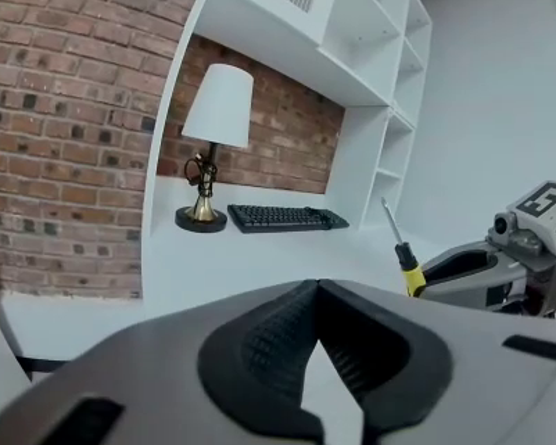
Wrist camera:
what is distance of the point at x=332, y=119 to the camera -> 0.895 m
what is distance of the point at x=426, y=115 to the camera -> 0.922 m
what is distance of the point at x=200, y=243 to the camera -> 0.450 m
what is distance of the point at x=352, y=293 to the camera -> 0.095 m
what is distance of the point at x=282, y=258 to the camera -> 0.470 m
